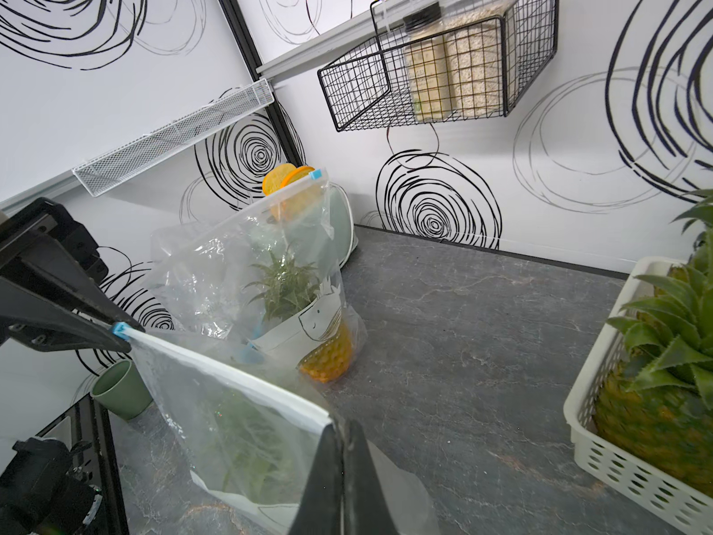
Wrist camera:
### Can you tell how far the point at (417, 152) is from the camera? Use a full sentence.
Measured from the camera, the point at (417, 152) is 63.4 centimetres away.

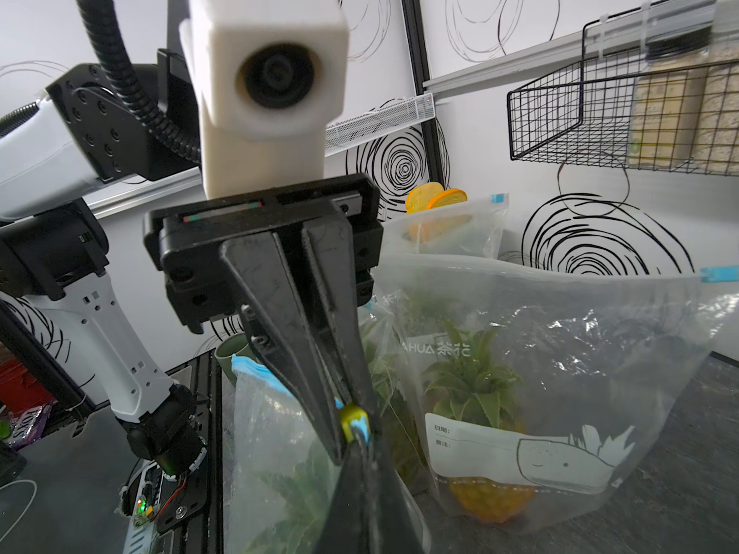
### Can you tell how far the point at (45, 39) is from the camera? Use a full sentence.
Measured from the camera, the point at (45, 39) is 51.7 centimetres away.

